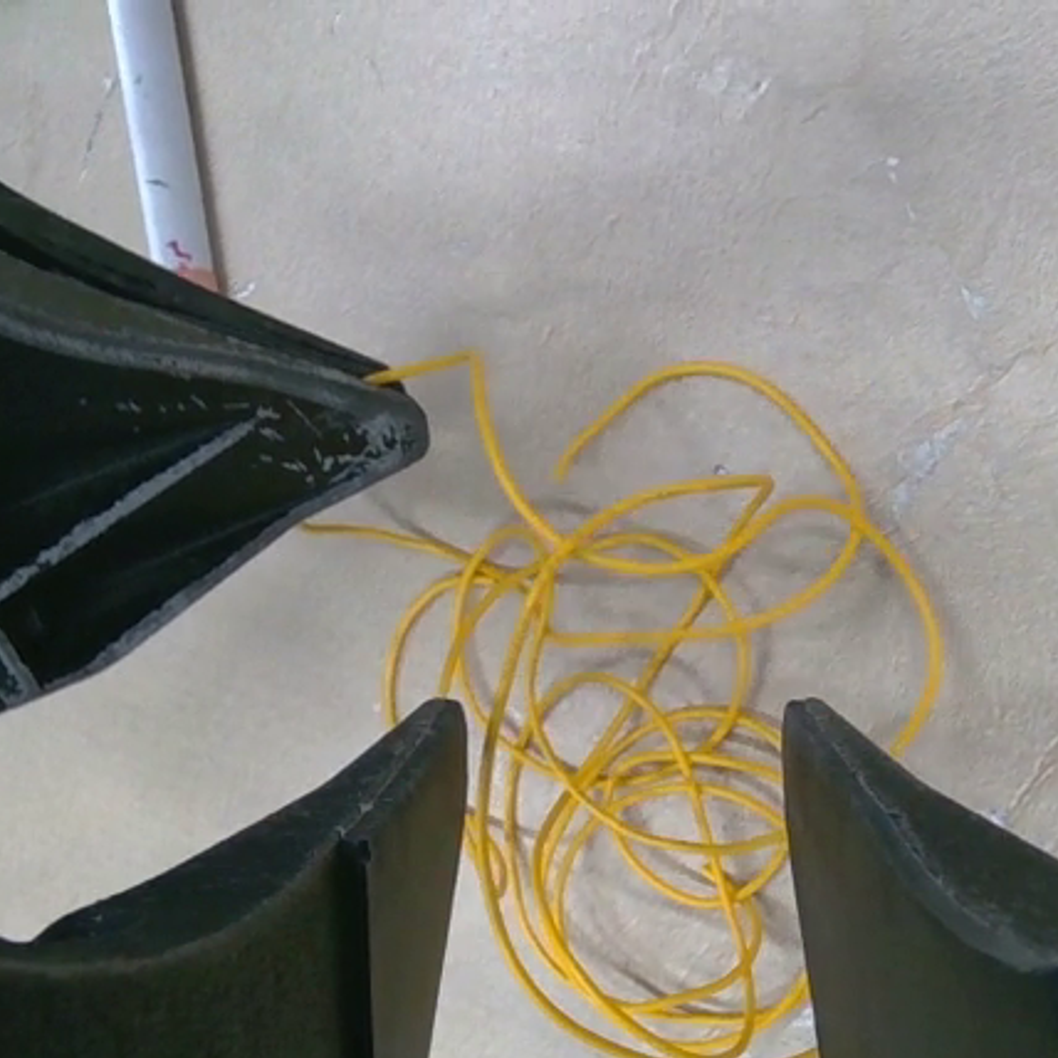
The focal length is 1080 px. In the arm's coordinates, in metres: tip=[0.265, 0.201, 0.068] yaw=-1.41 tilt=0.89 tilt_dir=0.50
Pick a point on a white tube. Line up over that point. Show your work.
White tube: pixel (164, 147)
Spot straight below the gripper: (745, 670)
Offset right in the picture ~ -0.127 m
Offset up in the picture ~ 0.111 m
Picture right, in the arm's axes = (cos(yaw), sin(yaw)) = (cos(-1.41), sin(-1.41)) = (0.160, -0.987)
Picture up, in the arm's axes = (-sin(yaw), cos(yaw)) = (0.987, 0.160)
Move = offset right * picture right + offset up * picture up = -0.127 * (0.160, -0.987) + 0.111 * (0.987, 0.160) = (0.089, 0.143) m
Target = tip + move = (0.265, 0.201) + (0.089, 0.143) = (0.354, 0.344) m
Distance to move = sqrt(0.089**2 + 0.143**2) = 0.168 m
Already lined up (within 0.02 m)? 0.168 >= 0.02, so no
